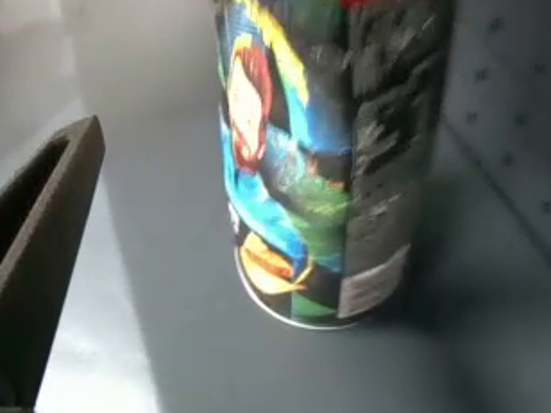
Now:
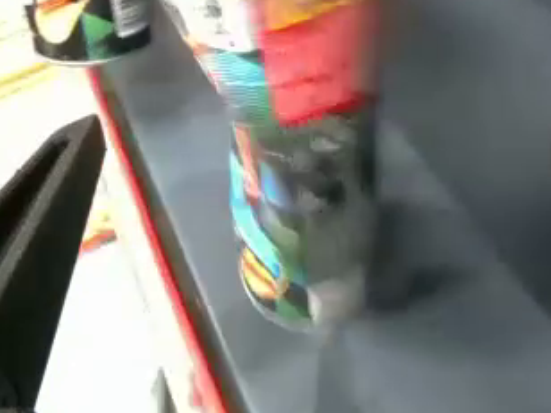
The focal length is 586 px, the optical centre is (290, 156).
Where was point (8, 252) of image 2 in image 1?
on the gripper
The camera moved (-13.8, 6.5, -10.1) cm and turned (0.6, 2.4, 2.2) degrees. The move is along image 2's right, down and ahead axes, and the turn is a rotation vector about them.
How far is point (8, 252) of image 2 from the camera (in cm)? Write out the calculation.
In image 1: it moves with the camera, so can't triangulate
Estimated depth ≈ 8.8 cm
